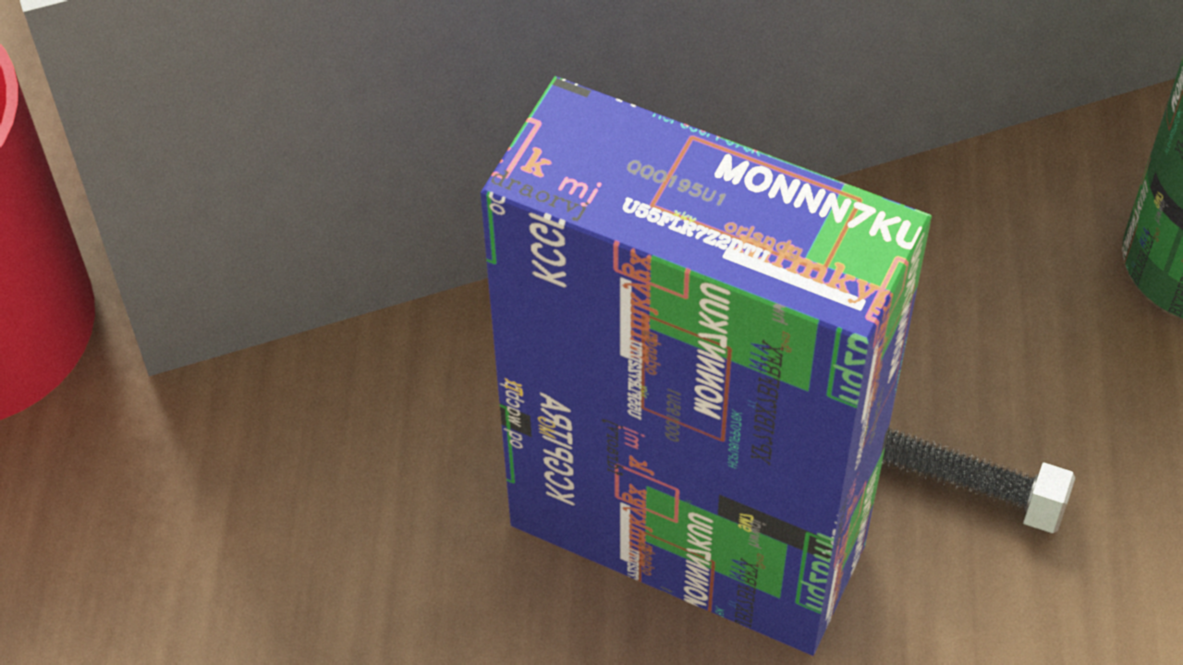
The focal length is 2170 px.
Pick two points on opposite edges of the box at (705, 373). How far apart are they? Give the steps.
Physical size ≈ 11.3 cm
Endpoints: (490, 294), (885, 440)
Size in pixels = √((885 − 490)² + (440 − 294)²) = 421 px
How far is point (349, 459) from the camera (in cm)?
66.1
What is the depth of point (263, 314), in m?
0.67
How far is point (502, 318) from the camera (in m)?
0.55
